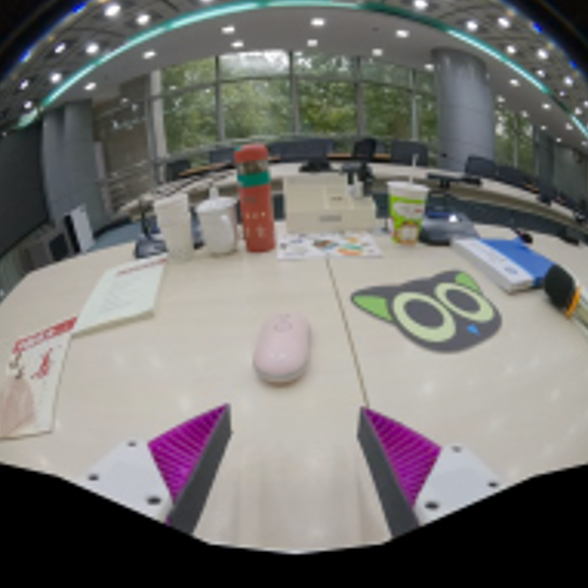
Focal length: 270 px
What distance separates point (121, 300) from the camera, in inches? Looks like 16.4 in.
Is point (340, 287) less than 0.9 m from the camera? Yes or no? yes
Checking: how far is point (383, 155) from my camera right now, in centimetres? Approximately 333.8 cm.
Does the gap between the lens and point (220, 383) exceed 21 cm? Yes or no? yes
